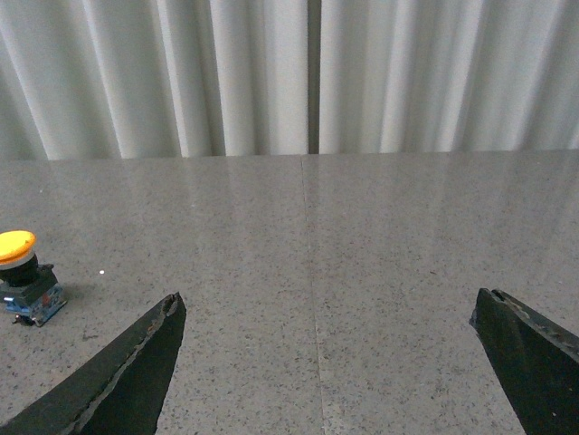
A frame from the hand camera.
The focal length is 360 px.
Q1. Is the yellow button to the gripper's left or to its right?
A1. Left.

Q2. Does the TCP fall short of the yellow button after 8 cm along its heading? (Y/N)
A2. Y.

